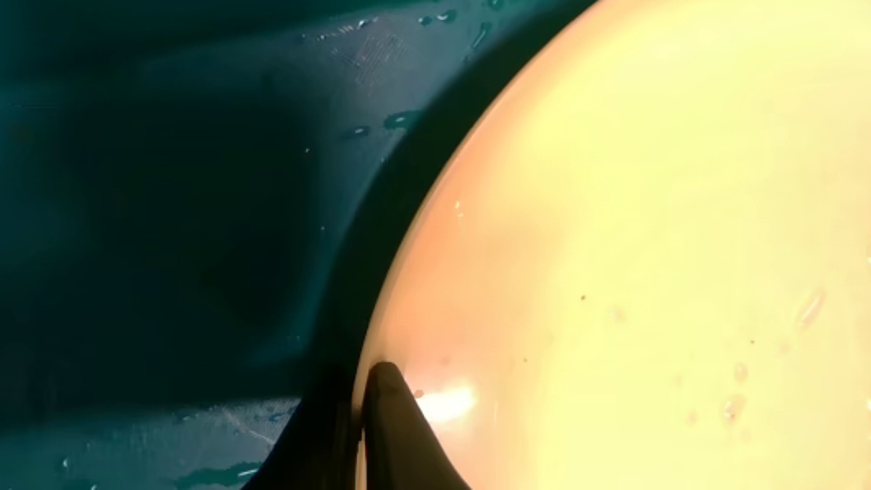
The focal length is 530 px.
(1) From the wrist camera view, how far is the tray at (77,199) from the fingertips in cm? Tell me briefly.
Solution: Approximately 5.7 cm.
